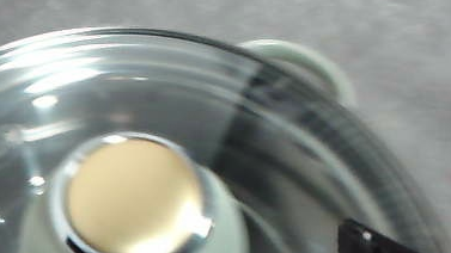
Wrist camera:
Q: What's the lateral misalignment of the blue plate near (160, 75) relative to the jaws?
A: I can't see the blue plate here.
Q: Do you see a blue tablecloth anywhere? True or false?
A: false
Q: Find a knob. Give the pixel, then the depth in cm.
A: (136, 244), 15.4 cm
